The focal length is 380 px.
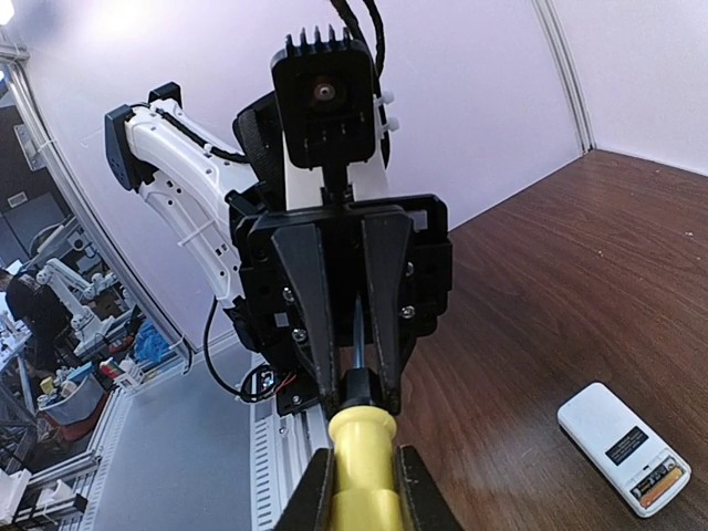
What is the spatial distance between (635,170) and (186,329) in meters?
0.939

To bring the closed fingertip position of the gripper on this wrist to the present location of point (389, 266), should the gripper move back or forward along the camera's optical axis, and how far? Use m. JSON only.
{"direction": "forward", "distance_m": 0.043}

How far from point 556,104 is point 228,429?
903 millimetres

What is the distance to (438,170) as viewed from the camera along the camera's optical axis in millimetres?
705

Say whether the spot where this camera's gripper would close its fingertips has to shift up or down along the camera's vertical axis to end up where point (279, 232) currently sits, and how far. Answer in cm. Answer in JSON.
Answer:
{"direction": "up", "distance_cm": 6.7}

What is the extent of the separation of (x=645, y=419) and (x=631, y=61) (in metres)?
0.637

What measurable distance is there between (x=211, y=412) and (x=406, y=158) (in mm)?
560

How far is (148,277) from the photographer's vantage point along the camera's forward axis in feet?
2.145

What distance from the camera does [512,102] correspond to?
689 mm

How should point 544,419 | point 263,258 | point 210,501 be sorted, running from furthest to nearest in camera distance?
point 210,501 > point 544,419 > point 263,258

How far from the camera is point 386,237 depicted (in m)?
0.146

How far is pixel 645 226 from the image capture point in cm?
43.4

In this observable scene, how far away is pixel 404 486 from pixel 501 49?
801mm

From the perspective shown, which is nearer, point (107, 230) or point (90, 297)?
point (107, 230)

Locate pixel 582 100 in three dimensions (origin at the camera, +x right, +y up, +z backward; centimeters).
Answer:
(50.6, 37.0, -69.3)

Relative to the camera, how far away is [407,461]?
7.7 centimetres

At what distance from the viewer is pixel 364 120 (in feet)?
0.436

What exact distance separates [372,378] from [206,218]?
377 millimetres

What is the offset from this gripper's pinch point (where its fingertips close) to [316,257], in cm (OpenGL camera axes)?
(-1.7, 5.7, -4.6)

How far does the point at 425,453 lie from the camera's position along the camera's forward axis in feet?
1.105

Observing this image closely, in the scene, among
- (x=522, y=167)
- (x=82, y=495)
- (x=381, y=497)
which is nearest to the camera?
(x=381, y=497)

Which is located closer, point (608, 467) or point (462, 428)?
point (608, 467)

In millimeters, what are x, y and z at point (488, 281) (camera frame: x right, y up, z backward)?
(185, -26, -519)

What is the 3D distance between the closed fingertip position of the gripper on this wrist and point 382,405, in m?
0.018

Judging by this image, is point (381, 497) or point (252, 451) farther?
point (252, 451)

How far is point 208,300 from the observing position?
2.304 feet

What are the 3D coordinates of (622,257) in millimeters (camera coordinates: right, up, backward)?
(349, 8, -415)
